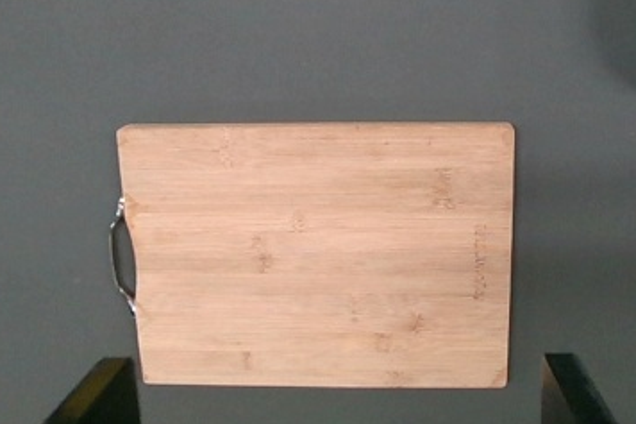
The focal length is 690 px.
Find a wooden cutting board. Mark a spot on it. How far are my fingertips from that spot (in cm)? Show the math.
Where the fingertips would meet: pixel (342, 400), depth ≈ 16.4 cm
Wooden cutting board: pixel (311, 254), depth ≈ 60.1 cm
Forward = object depth − fingertip depth = 60.1 − 16.4 = 43.7 cm
Right of the fingertips ≈ -5.4 cm
Down from the fingertips ≈ 3.9 cm
Distance = √(forward² + right² + down²) = √(43.7² + (-5.4)² + 3.9²) = 44.2 cm
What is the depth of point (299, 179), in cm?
58.5
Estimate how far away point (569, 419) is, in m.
0.126
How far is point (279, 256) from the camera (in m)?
0.602
